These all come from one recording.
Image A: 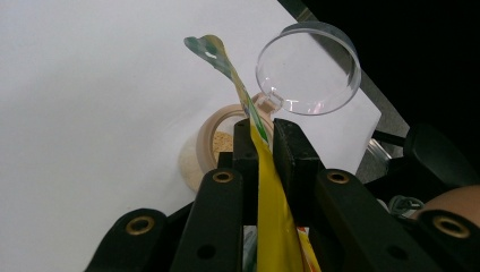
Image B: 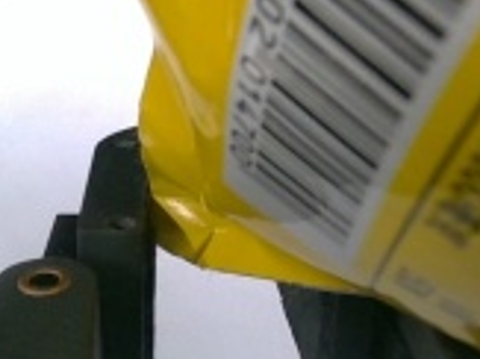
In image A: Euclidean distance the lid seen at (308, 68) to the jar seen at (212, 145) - 100 mm
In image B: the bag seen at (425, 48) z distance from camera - 49 mm
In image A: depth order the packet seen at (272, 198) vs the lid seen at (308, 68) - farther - The lid
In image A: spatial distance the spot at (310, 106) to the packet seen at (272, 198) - 149 mm
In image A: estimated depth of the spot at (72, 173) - 233 mm
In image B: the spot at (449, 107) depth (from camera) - 50 mm
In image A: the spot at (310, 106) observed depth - 214 mm
